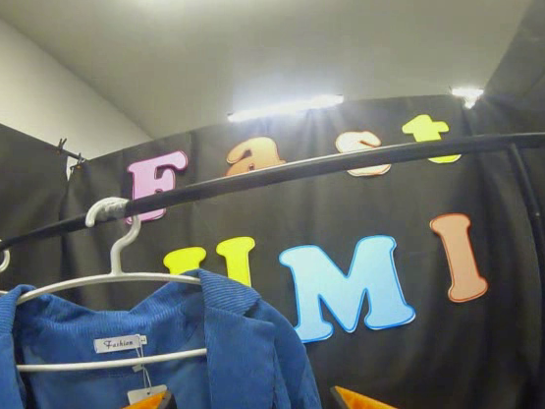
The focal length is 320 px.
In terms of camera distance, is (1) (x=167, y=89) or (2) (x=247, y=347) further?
(1) (x=167, y=89)

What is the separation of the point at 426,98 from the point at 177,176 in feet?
3.606

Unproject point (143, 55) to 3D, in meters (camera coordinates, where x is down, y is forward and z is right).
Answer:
(-1.415, 2.153, -0.989)

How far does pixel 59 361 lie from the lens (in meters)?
0.223

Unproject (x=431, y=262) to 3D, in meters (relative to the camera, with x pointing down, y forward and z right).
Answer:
(0.176, 0.826, 0.468)

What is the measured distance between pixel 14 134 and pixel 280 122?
1178 mm

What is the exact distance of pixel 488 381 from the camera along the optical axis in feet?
2.080

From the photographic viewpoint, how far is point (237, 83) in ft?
8.654

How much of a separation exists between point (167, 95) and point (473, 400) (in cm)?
313.3

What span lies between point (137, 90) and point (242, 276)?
2438 mm

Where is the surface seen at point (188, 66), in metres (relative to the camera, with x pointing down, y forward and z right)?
(-1.345, 2.369, -0.671)

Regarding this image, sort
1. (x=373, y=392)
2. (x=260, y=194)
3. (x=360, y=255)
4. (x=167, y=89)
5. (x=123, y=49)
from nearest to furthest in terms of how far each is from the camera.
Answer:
(x=373, y=392)
(x=360, y=255)
(x=260, y=194)
(x=123, y=49)
(x=167, y=89)

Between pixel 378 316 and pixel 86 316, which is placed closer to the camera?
pixel 86 316

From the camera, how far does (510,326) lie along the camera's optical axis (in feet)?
2.249

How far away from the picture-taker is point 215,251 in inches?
38.97

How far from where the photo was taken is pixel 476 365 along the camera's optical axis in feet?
2.181

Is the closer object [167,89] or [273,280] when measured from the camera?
[273,280]

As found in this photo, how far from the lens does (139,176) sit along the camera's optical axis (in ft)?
3.930

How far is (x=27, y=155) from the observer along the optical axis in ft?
3.521

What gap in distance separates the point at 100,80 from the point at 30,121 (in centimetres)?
78.6

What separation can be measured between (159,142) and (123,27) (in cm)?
147.5

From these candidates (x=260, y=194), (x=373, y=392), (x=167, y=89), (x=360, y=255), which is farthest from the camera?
(x=167, y=89)

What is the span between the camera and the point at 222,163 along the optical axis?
1164 mm
